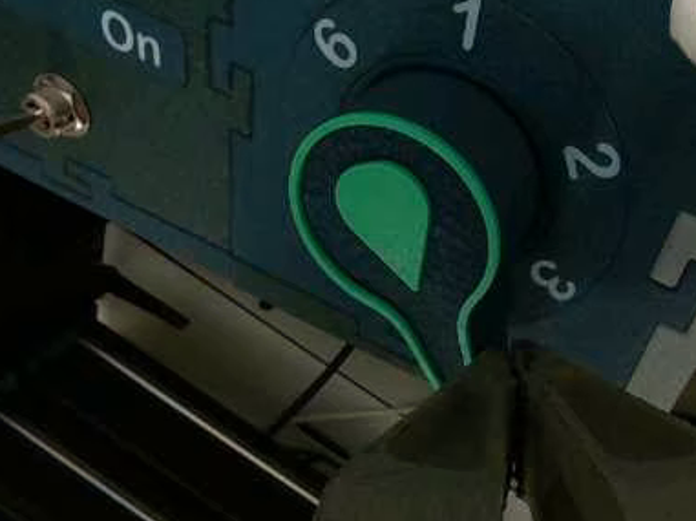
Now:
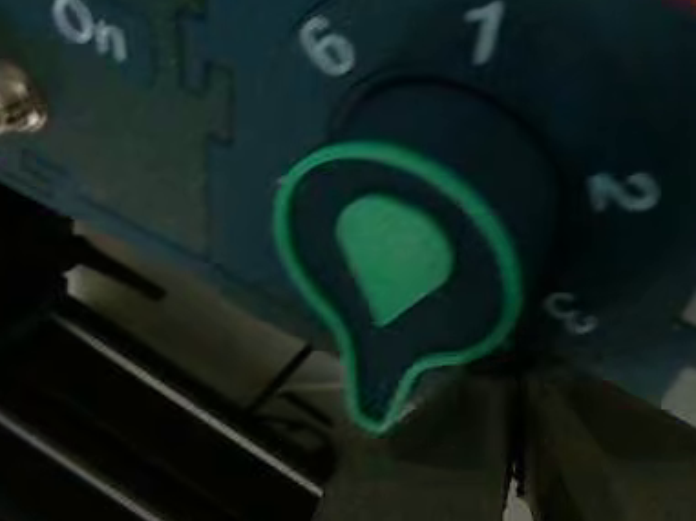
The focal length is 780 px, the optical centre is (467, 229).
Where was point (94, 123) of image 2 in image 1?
[131, 126]
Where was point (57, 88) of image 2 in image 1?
[99, 98]
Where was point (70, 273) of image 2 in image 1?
[99, 300]
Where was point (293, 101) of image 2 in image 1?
[306, 95]
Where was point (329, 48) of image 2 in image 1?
[337, 44]
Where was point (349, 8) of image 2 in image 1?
[354, 8]
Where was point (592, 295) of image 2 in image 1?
[571, 262]
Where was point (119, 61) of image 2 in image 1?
[156, 67]
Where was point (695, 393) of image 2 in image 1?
[669, 351]
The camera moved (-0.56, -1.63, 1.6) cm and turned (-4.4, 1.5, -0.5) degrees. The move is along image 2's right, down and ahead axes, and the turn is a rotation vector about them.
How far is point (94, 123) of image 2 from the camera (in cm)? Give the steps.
Match in image 1: (131, 126)
Lens distortion: small
Without the rotation = (131, 126) rotated by (4.4, -1.5, 0.5) degrees = (103, 60)
Shift in y = 60 - 123 = -63 px
Pixels from centre = 60 - 229 = -169 px
Depth = (focal length * move down - pixels from centre * move ahead) / shift = (780 * (-1.63) - (-169) * 1.6) / (-63) = (-1271.4 - (-270.4)) / (-63) = -1001 / (-63) = 15.9 cm
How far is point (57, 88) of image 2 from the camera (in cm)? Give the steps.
Match in image 1: (99, 98)
Lens distortion: small
Without the rotation = (99, 98) rotated by (4.4, -1.5, 0.5) degrees = (69, 30)
Shift in y = 30 - 88 = -58 px
Pixels from centre = 30 - 229 = -199 px
Depth = (focal length * move down - pixels from centre * move ahead) / shift = (780 * (-1.63) - (-199) * 1.6) / (-58) = (-1271.4 - (-318.4)) / (-58) = -953 / (-58) = 16.4 cm
